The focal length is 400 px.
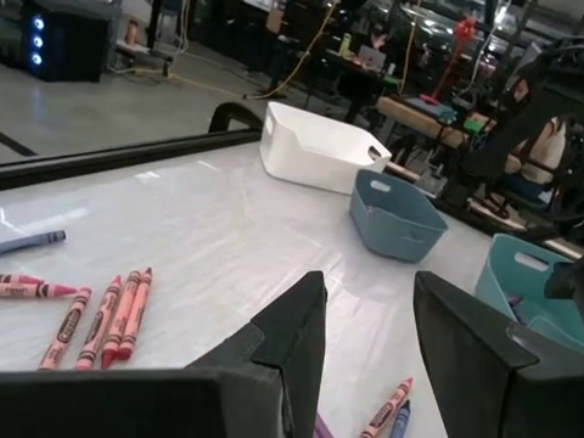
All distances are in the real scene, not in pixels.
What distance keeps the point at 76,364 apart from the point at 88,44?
2.810 meters

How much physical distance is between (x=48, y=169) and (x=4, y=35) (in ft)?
9.586

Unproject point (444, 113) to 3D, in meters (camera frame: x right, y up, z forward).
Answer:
(0.798, 0.549, 1.982)

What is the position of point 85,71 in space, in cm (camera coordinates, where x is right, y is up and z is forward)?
(-129.4, 93.6, 263.2)

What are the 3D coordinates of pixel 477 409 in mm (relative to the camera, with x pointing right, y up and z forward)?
(33, -34, 66)

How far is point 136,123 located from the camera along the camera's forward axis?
7.820 feet

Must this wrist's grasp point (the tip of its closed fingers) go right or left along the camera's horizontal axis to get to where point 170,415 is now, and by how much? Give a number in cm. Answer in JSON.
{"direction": "left", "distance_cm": 3.3}

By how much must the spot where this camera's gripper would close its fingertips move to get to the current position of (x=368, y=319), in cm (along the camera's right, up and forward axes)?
(5.2, -7.6, 26.4)

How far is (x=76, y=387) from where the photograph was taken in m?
0.038

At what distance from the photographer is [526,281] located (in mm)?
500

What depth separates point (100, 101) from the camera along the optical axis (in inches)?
98.39

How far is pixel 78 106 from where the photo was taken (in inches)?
91.89

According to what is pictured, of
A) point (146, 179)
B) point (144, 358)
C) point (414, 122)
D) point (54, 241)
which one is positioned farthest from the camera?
point (414, 122)

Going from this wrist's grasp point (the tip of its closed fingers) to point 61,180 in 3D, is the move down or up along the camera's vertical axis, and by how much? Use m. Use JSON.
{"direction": "up", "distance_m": 0.058}

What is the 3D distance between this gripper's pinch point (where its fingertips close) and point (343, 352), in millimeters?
232

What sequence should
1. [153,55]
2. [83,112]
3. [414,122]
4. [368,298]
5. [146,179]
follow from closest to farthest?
[368,298]
[146,179]
[414,122]
[83,112]
[153,55]

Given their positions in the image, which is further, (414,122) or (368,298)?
(414,122)

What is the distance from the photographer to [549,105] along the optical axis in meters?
0.446

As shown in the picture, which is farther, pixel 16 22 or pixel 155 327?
pixel 16 22

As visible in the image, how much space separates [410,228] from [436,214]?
0.283 ft

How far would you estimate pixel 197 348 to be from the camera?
0.907ft

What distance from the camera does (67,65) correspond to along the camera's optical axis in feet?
8.303

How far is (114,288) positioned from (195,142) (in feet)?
1.103

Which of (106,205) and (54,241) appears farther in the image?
(106,205)

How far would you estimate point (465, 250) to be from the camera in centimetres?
61.6

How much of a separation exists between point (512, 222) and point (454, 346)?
2.711 feet

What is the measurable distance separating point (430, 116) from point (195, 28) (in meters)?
2.876
